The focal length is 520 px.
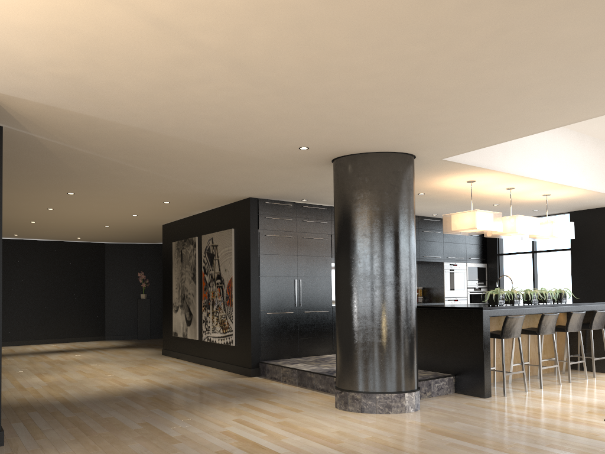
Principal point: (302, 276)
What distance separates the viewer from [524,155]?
677 cm

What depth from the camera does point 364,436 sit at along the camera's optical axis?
4570 mm

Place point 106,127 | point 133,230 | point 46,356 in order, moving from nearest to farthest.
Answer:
point 106,127, point 46,356, point 133,230

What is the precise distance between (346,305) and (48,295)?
1090 centimetres

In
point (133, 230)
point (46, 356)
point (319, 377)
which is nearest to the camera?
point (319, 377)

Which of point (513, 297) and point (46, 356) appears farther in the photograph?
point (46, 356)

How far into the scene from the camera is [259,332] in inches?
314

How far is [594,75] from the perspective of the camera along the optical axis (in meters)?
3.60

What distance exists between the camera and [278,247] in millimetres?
8212

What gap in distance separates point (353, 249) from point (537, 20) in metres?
3.01

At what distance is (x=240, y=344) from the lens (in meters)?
8.16

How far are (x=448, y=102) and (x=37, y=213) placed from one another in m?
7.88

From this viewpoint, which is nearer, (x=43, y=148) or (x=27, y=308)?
(x=43, y=148)

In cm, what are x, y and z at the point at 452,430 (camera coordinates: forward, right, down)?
(475, 137, 139)

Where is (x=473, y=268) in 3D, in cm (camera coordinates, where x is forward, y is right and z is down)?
(1103, 362, -19)

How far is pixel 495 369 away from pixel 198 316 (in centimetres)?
513

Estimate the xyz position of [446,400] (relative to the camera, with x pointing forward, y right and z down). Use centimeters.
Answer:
(604, 166, 143)

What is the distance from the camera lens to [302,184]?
23.3 ft

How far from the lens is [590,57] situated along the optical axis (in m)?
3.31

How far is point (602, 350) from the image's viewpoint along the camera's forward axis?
310 inches

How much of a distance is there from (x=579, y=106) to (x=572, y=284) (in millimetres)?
6464

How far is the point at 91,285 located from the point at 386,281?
36.8 feet

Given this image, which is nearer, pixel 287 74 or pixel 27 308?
pixel 287 74
